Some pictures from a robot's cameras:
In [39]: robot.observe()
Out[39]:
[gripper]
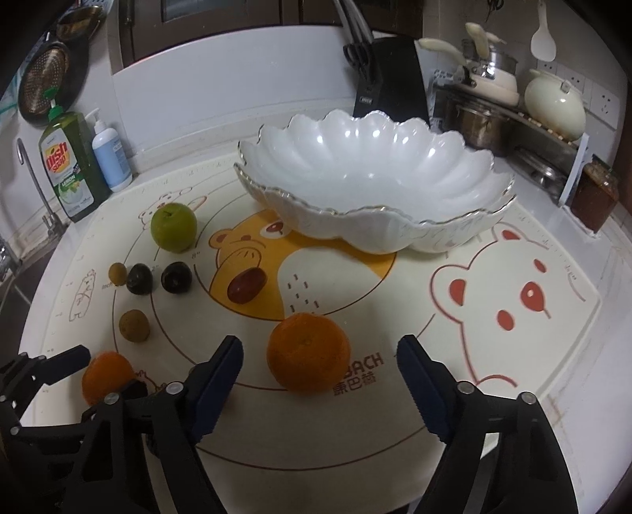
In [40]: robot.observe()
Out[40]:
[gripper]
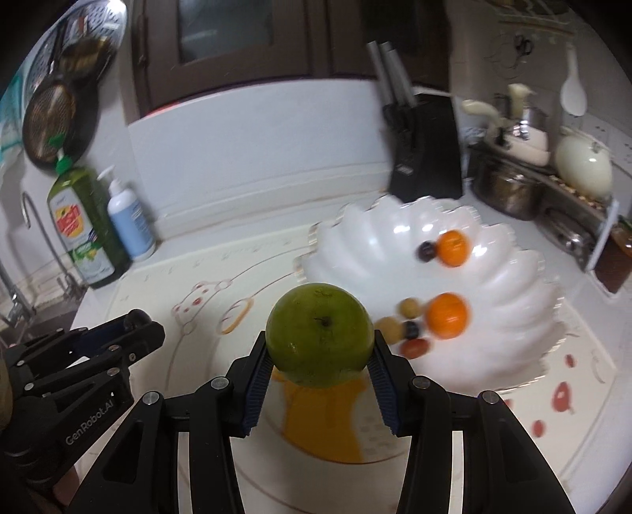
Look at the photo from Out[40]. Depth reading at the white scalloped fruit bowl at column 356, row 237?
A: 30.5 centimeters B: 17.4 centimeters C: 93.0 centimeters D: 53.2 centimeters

A

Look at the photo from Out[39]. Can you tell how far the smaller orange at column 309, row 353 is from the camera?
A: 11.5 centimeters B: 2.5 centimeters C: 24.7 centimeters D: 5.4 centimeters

A

